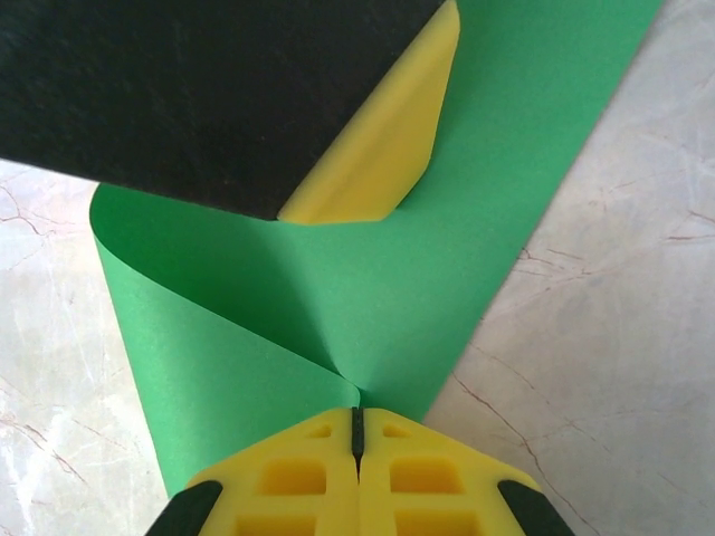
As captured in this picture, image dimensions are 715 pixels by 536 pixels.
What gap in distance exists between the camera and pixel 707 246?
0.239 ft

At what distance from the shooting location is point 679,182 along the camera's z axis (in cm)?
7.4

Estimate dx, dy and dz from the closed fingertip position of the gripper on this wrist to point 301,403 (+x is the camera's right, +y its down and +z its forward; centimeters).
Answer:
(-1.3, -0.5, 0.6)

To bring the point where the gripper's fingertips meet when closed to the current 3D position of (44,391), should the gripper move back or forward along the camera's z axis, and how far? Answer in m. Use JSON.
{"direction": "forward", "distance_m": 0.051}

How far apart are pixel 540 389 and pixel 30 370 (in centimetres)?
15.8

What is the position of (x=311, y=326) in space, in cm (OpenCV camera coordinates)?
(-0.9, 1.3, 10.0)

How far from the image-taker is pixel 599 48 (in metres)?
0.08

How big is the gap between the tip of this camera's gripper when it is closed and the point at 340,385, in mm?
11

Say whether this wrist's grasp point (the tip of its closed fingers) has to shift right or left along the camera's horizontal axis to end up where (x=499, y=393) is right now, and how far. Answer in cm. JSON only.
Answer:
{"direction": "right", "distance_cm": 2.8}

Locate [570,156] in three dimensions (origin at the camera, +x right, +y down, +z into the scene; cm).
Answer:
(4.0, -2.1, 8.0)

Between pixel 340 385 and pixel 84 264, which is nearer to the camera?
pixel 340 385

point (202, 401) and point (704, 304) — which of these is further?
point (202, 401)

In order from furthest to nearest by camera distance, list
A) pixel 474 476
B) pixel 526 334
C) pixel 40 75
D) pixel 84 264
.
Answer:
pixel 84 264 > pixel 526 334 > pixel 474 476 > pixel 40 75

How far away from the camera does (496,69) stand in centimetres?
8.5

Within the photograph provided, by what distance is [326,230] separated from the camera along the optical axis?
98 mm

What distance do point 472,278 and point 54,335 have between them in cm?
13.4

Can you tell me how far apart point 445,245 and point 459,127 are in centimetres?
2.4

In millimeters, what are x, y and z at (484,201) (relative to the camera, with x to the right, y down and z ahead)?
(26, -13, 86)

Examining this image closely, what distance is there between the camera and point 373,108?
55 millimetres

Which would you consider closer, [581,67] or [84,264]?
[581,67]

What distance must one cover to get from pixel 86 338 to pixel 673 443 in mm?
151

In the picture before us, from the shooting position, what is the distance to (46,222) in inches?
5.59

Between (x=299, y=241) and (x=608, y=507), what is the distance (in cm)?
8.0

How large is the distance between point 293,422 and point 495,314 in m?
0.05

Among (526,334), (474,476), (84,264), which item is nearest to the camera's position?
(474,476)

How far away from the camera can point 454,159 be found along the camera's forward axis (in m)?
0.09

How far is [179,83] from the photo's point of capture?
0.143ft
